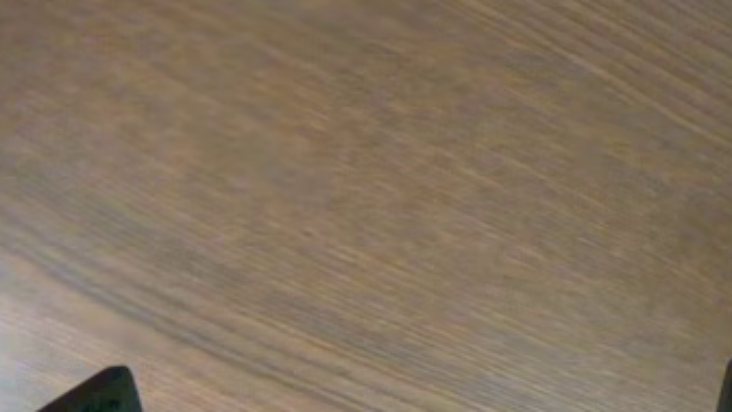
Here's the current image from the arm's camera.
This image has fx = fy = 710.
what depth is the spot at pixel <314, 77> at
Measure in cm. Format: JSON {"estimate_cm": 28.4}
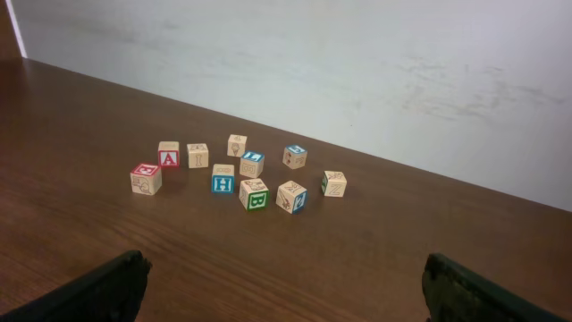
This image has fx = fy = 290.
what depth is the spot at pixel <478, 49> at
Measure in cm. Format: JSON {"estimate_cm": 47.9}
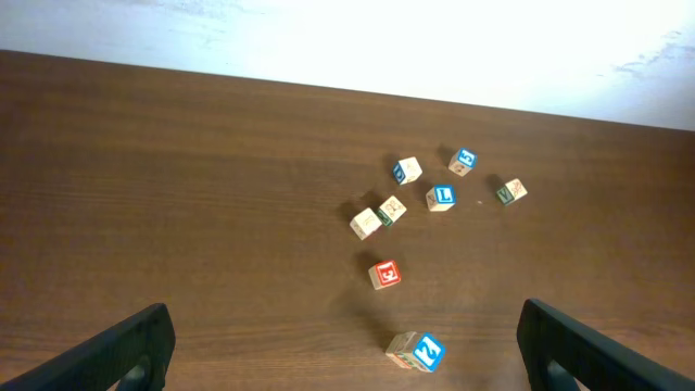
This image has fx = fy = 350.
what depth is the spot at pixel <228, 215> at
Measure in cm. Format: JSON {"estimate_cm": 48.9}
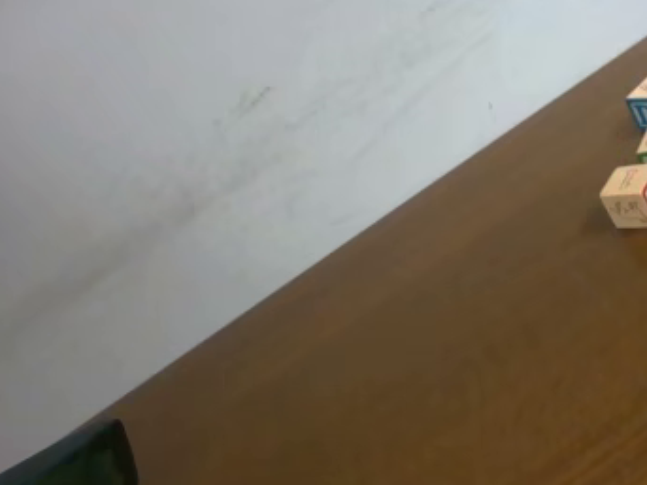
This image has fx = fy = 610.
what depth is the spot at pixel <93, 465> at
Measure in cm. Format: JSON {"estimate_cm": 9.3}
